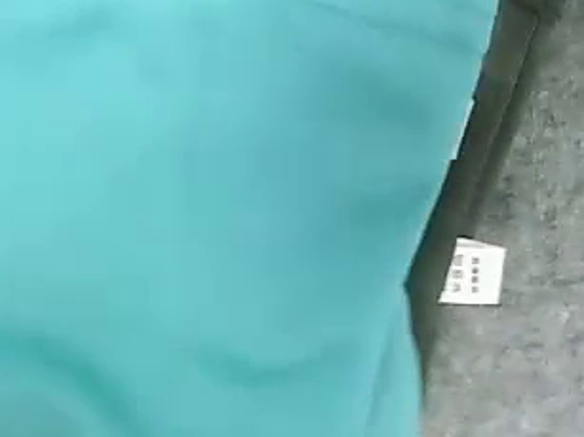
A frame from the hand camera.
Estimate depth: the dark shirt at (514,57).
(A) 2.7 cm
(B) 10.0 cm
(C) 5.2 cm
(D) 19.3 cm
D
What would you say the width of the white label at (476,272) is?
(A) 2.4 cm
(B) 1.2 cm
B
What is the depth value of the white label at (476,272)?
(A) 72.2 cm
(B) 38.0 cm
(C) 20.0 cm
C
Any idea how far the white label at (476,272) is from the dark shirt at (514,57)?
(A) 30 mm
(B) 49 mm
B
